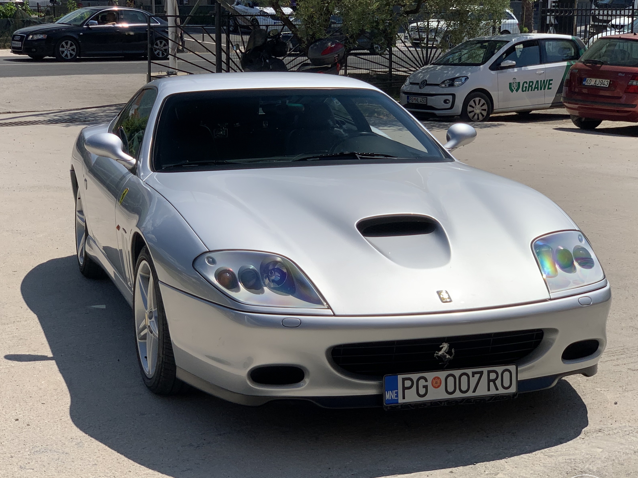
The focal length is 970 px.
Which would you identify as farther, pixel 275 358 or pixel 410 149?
pixel 410 149

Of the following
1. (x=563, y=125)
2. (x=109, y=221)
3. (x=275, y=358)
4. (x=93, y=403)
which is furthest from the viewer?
(x=563, y=125)

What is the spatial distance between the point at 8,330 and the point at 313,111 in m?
2.03

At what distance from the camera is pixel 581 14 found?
76.6 feet

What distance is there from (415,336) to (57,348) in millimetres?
2201

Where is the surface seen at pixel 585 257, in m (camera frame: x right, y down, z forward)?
(1.11, 0.08, 4.07)

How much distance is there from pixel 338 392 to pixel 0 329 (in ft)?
8.02

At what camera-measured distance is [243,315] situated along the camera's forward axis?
356 cm

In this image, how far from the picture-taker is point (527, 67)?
16820mm

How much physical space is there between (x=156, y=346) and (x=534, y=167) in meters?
8.04

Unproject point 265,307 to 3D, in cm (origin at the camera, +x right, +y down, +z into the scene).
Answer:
(-20, 25, 357)

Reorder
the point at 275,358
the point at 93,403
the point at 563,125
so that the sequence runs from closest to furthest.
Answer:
1. the point at 275,358
2. the point at 93,403
3. the point at 563,125

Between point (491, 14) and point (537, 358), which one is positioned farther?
point (491, 14)

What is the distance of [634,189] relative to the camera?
9998 millimetres

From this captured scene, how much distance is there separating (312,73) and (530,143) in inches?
341

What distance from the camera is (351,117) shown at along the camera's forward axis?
5.29 metres

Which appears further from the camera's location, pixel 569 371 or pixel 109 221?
pixel 109 221

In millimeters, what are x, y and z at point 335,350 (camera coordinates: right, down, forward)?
(62, 413, 3582)

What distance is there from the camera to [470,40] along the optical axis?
17.4m

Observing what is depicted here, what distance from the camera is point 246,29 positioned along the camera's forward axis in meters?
20.8

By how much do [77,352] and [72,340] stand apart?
22 centimetres

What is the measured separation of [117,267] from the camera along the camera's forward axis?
5019 millimetres

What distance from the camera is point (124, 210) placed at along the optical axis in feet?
15.5
